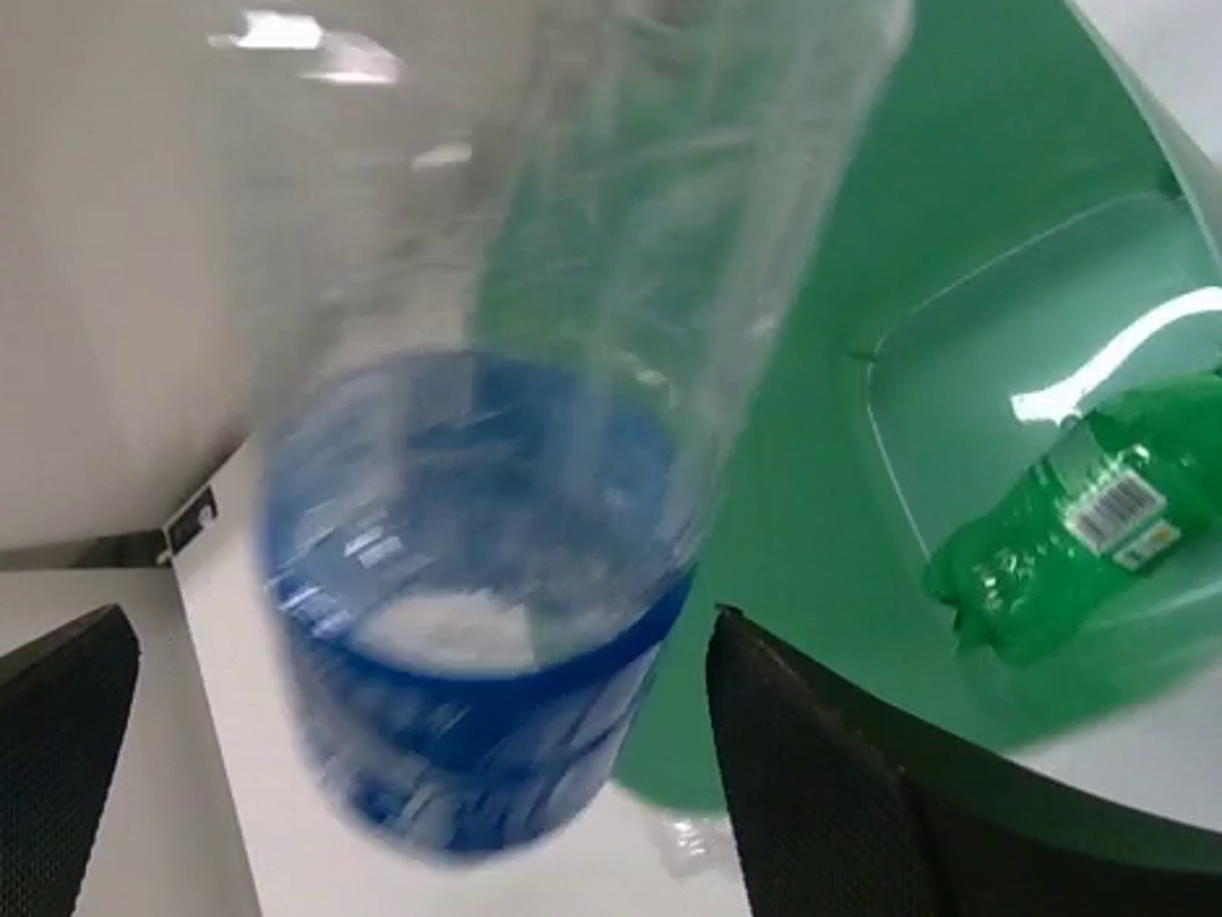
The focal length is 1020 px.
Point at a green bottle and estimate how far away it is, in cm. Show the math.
Pixel: (1142, 475)
Edge pixels: (1060, 441), (1154, 565)
Span in the image = sqrt((1154 - 1060)^2 + (565 - 441)^2) = 156 px
True span ≈ 5.9 cm
Depth = focal length * true span / span in the image = 1020 * 5.9 / 156 = 38.6 cm
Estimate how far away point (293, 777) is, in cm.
93.5
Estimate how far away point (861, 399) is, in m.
0.497
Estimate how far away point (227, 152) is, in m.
0.602
